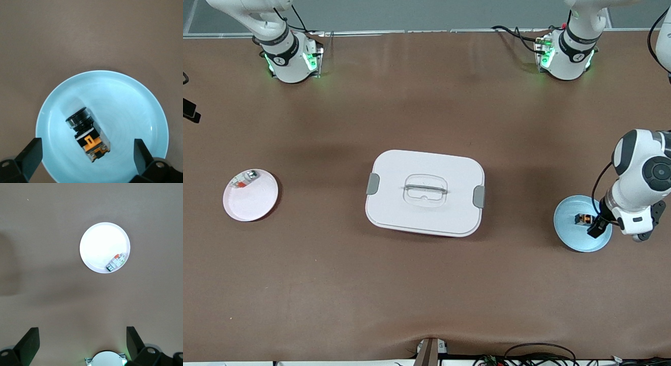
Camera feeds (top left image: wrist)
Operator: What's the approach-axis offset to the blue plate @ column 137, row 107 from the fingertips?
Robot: 6.4 centimeters
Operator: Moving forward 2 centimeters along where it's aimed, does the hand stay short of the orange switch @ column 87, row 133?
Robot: Yes
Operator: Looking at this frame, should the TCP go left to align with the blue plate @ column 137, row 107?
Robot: No
